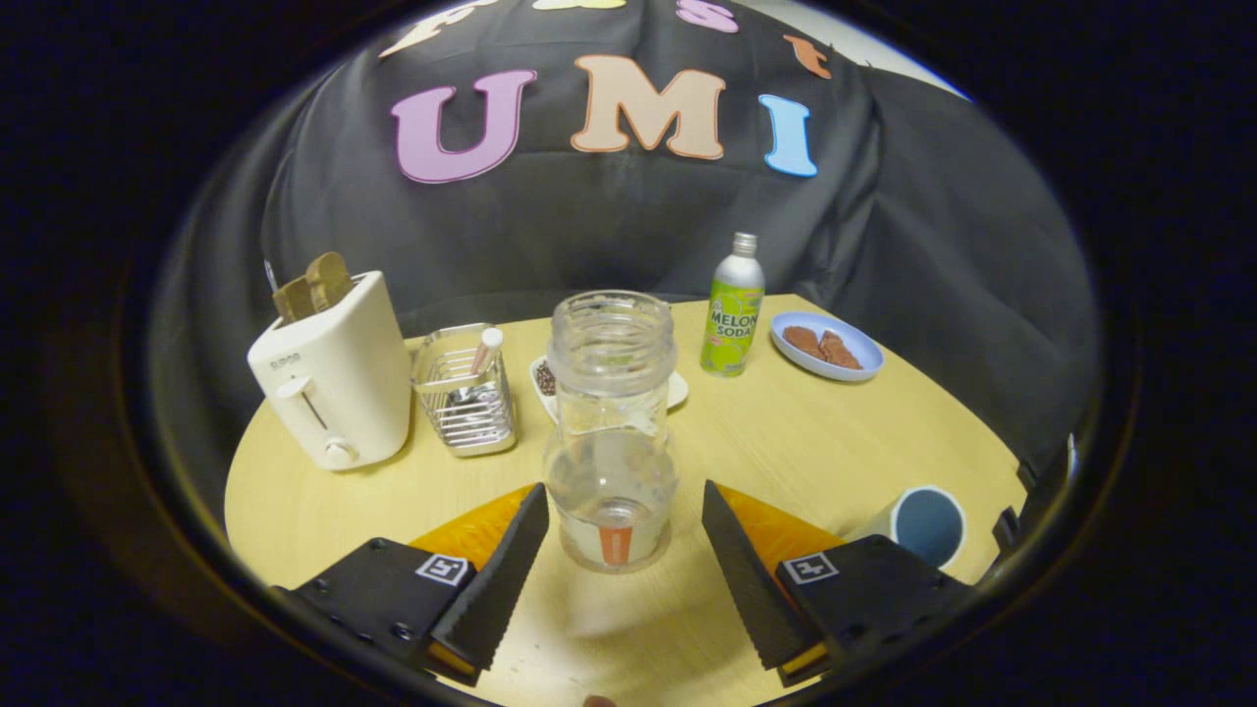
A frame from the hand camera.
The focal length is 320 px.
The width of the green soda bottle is 58 mm.
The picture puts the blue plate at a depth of 428 mm.
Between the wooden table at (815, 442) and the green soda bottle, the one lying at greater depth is the green soda bottle.
